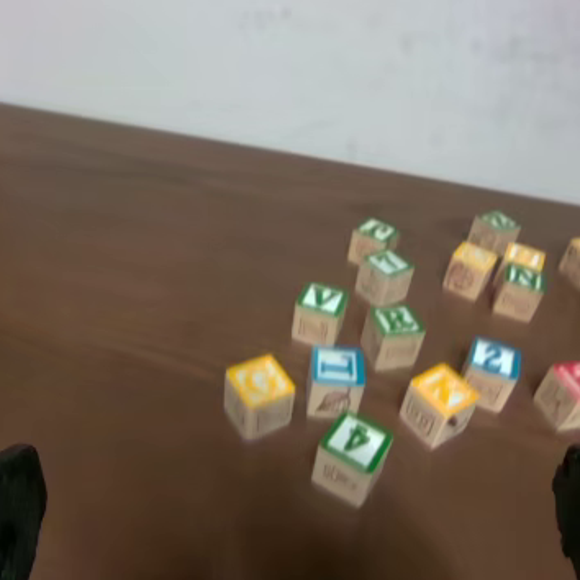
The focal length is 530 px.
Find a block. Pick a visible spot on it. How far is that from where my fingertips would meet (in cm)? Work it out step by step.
Where the fingertips would meet: pixel (290, 477), depth ≈ 9.5 cm
Block: pixel (261, 387), depth ≈ 29.2 cm
Ahead = object depth − fingertip depth = 29.2 − 9.5 = 19.7 cm
Right of the fingertips ≈ -1.8 cm
Down from the fingertips ≈ 2.0 cm
Distance = √(ahead² + right² + down²) = √(19.7² + (-1.8)² + 2.0²) = 19.9 cm
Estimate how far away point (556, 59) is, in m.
0.51
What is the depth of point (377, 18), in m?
0.51
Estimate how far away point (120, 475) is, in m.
0.27
